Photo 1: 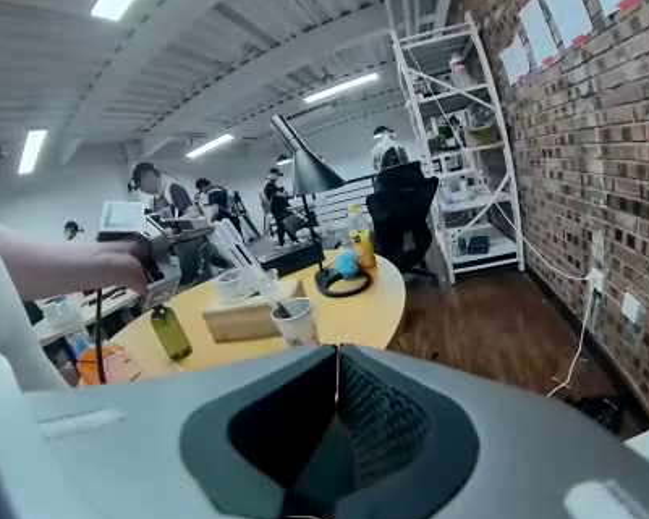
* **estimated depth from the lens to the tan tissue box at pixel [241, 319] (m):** 0.53
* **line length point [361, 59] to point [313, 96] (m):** 1.03
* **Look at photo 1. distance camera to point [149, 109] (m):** 2.98
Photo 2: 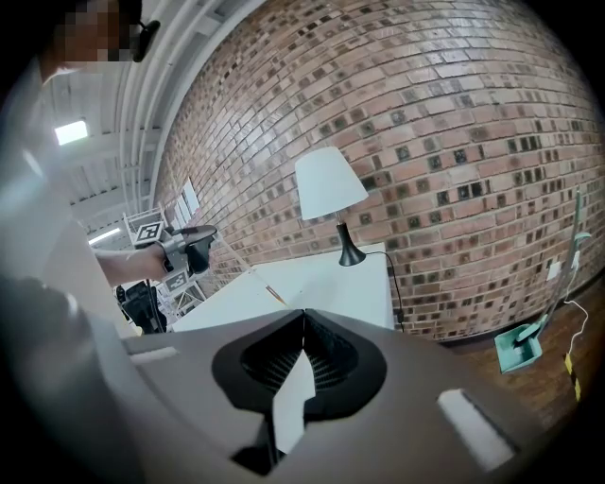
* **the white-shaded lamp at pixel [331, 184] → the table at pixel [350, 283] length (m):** 0.26
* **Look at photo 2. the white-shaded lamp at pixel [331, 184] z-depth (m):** 0.34
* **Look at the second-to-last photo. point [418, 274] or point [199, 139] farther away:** point [199, 139]
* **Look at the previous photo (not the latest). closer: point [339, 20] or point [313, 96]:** point [339, 20]
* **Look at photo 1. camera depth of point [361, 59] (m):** 3.07
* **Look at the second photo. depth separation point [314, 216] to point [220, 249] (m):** 0.73
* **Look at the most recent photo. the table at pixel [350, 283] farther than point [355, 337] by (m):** 0.30
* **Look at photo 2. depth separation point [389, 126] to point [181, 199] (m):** 0.86
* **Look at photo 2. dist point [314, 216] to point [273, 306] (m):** 0.29
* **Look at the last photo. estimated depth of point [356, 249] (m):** 0.46
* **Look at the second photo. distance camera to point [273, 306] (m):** 0.40
